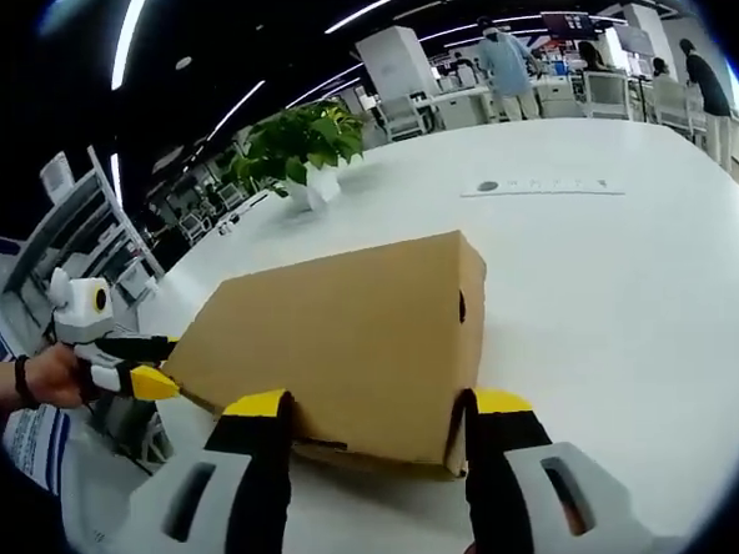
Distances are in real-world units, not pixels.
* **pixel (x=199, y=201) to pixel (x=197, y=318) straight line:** 6.520 metres
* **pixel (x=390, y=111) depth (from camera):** 2.743 metres
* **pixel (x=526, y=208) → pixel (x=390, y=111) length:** 3.089 metres
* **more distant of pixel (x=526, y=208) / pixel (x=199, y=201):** pixel (x=199, y=201)
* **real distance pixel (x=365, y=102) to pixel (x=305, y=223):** 5.652 metres
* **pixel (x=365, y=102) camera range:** 4.900 metres
